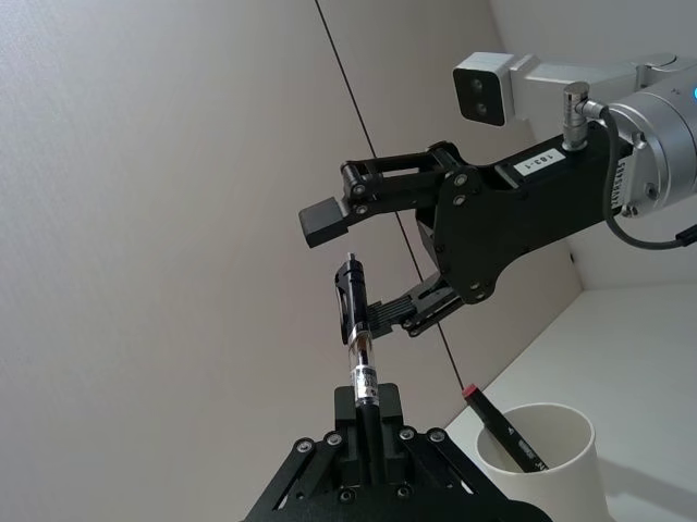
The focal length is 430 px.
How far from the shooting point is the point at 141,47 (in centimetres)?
41.3

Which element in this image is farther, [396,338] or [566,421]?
[396,338]

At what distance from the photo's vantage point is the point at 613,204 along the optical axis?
199mm

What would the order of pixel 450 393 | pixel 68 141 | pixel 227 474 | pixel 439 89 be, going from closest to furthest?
pixel 68 141, pixel 227 474, pixel 450 393, pixel 439 89

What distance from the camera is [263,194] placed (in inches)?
18.47

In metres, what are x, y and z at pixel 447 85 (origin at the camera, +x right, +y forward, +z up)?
(0.154, 0.680, 0.270)

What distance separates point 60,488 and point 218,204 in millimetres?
273

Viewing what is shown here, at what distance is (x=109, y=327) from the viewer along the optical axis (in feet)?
1.205

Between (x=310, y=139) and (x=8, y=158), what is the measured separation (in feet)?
0.961

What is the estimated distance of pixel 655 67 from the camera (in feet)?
0.706

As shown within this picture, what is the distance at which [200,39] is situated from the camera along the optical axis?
45.0 centimetres

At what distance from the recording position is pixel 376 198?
0.175 meters

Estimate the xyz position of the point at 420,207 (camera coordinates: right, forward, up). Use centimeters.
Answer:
(2.9, 17.8, 2.0)

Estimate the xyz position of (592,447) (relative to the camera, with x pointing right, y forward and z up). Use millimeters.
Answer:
(168, 295, -134)

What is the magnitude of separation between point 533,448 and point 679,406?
212 millimetres

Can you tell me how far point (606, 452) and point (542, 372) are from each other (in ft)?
0.648

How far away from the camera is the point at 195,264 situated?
41.7cm

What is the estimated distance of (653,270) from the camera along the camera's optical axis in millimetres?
725

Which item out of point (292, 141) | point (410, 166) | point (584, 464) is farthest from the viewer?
point (292, 141)

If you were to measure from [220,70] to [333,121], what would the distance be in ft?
0.482

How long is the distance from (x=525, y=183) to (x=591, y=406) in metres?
0.440

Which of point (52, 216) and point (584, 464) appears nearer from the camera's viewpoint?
point (584, 464)

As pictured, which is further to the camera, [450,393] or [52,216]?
[450,393]
